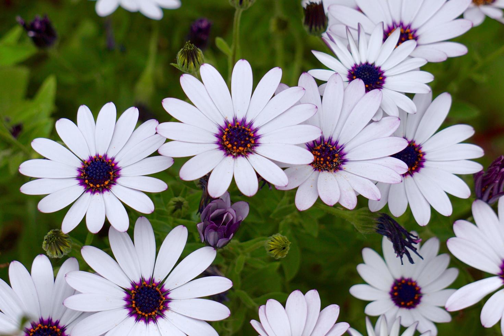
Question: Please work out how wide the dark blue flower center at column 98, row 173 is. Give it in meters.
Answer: Approximately 0.014 meters.

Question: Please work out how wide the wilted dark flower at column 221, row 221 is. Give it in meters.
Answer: Approximately 0.020 meters.

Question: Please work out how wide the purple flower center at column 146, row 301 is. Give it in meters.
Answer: Approximately 0.014 meters.

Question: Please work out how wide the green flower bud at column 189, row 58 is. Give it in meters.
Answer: Approximately 0.011 meters.

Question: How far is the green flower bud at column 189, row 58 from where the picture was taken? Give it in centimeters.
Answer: About 29.6 centimeters from the camera.

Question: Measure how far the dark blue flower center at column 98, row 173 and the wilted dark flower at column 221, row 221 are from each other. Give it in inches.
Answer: Roughly 2.0 inches.

